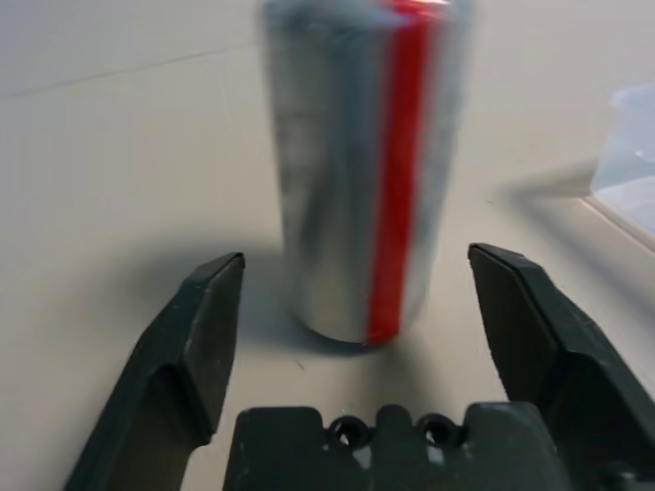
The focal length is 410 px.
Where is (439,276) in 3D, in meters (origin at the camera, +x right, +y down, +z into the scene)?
(0.043, 0.011, 0.157)

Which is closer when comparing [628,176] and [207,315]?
[207,315]

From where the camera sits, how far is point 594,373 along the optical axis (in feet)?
0.232

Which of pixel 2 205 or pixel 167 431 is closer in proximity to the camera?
pixel 167 431

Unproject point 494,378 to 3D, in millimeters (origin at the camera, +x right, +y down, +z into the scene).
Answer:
(52, 41, 126)

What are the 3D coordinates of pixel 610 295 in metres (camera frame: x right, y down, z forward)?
(0.105, 0.018, 0.149)

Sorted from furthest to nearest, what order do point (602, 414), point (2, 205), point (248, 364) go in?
point (2, 205) → point (248, 364) → point (602, 414)

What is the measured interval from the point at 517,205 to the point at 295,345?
123 mm

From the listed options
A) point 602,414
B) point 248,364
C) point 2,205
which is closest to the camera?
point 602,414

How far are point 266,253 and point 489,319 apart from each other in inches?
3.61

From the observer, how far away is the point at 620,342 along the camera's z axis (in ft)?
0.443

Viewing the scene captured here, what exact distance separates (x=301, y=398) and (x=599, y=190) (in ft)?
0.531

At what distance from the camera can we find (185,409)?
0.264 feet

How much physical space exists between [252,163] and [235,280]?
0.116 meters

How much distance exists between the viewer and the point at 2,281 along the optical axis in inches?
6.08

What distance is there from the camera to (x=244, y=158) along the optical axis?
0.217 metres

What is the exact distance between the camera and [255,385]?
0.414ft

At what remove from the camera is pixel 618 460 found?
64mm

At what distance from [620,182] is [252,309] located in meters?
0.168

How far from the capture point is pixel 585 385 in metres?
0.072

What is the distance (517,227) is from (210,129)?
176mm

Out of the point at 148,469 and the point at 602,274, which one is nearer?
the point at 148,469

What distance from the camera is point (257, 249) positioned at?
0.167 metres
